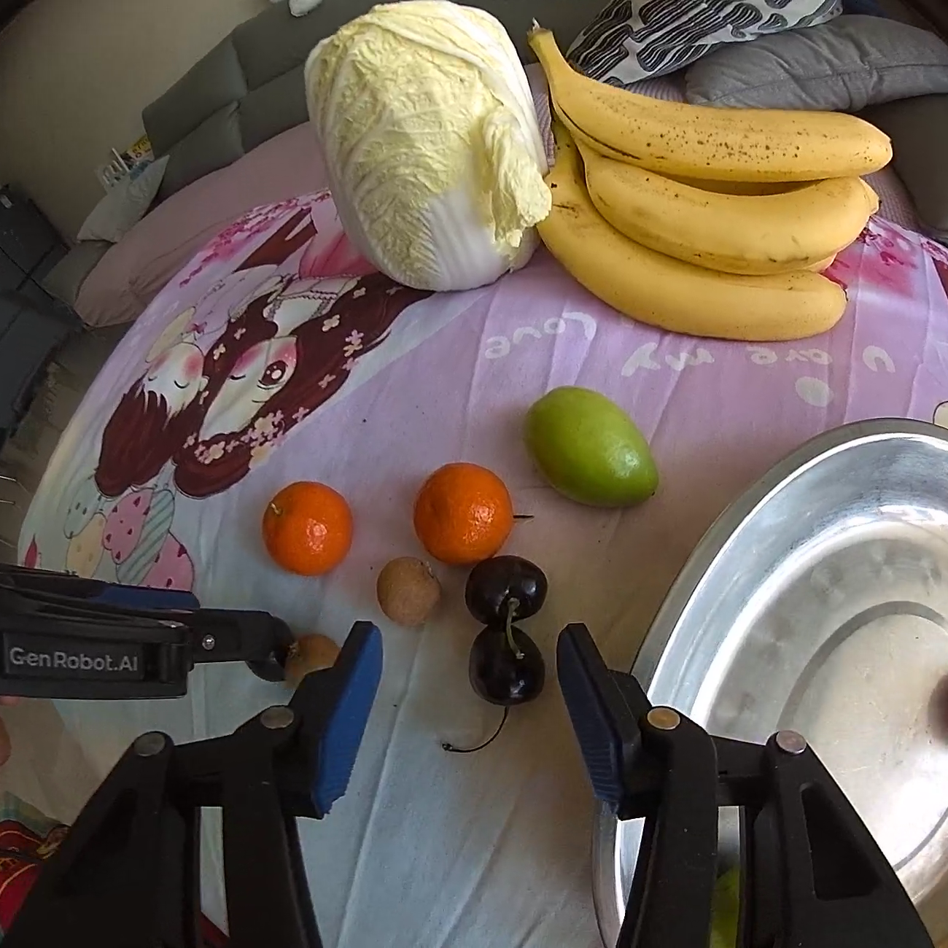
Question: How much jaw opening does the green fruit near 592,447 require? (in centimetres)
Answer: It measures about 5.1 centimetres.

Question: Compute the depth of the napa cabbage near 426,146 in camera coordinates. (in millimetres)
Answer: 134 millimetres or so.

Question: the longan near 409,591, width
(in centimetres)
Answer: 2.4 centimetres wide.

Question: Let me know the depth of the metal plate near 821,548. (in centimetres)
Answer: Roughly 12.6 centimetres from the viewpoint.

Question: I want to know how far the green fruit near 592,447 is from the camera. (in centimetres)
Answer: 14.6 centimetres from the camera.

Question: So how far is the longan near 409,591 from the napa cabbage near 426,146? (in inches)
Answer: The distance is about 6.9 inches.

